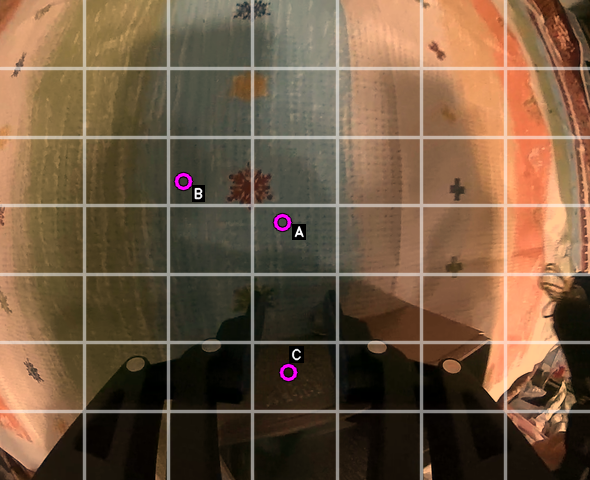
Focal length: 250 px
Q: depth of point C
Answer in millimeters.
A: 107 mm.
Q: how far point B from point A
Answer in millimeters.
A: 54 mm.
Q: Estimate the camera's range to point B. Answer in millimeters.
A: 112 mm.
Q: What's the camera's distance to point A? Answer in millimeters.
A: 127 mm.
